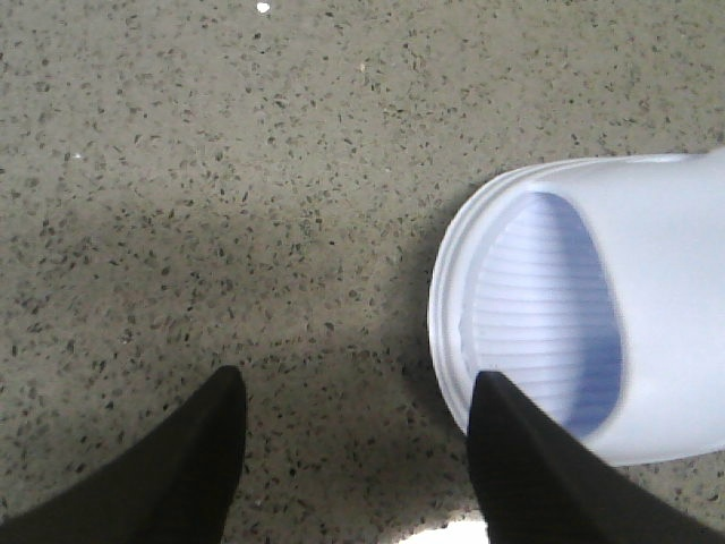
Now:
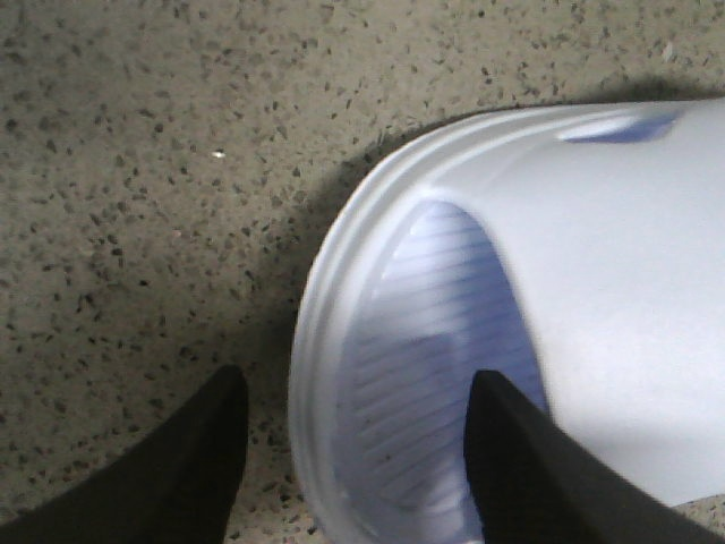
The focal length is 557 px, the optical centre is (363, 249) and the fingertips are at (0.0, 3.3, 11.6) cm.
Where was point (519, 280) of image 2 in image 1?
[601, 239]
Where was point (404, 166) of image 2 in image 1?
[514, 176]
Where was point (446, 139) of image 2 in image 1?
[543, 166]
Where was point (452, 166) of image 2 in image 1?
[549, 173]
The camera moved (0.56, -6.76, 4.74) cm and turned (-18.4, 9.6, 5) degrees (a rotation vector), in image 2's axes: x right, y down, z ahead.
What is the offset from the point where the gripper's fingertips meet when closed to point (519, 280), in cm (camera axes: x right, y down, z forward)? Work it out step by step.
In image 1: (601, 239)
Lens distortion: small
Without the rotation = (601, 239) rotated by (18.4, -9.6, -5) degrees = (498, 41)
Parallax in y = 41 - 280 = -239 px
Pixels from centre = 41 - 249 = -208 px
Depth = (focal length × move down - pixels from centre × move ahead) / parallax = (557 × (-6.76) - (-208) × 4.74) / (-239) = (-3765.32 - (-985.92)) / (-239) = -2779.4 / (-239) = 11.6 cm
Right of the camera = (x - centre x) × depth / focal length = (519 - 363) × 11.6 / 557 = 3.2 cm
Down from the camera = (y - centre y) × depth / focal length = (280 - 249) × 11.6 / 557 = 0.6 cm
From the fingertips = (right, down, depth) - fingertips = (3.2, 0.6, 11.6) - (0.0, 3.3, 11.6) = (3.2, -2.7, 0.0) cm
If I closed now, would that point be between the fingertips? no
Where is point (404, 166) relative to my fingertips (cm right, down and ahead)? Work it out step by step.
In image 1: (514, 176)
Lens distortion: small
Without the rotation = (514, 176) rotated by (18.4, -9.6, -5) degrees = (411, -26)
Parallax in y = -26 - 166 = -192 px
Pixels from centre = -26 - 249 = -275 px
Depth = (focal length × move down - pixels from centre × move ahead) / parallax = (557 × (-6.76) - (-275) × 4.74) / (-192) = (-3765.32 - (-1303.5)) / (-192) = -2461.82 / (-192) = 12.8 cm
Right of the camera = (x - centre x) × depth / focal length = (404 - 363) × 12.8 / 557 = 0.9 cm
Down from the camera = (y - centre y) × depth / focal length = (166 - 249) × 12.8 / 557 = -1.9 cm
From the fingertips = (right, down, depth) - fingertips = (0.9, -1.9, 12.8) - (0.0, 3.3, 11.6) = (0.9, -5.2, 1.2) cm
If I closed now, would that point be between the fingertips? no
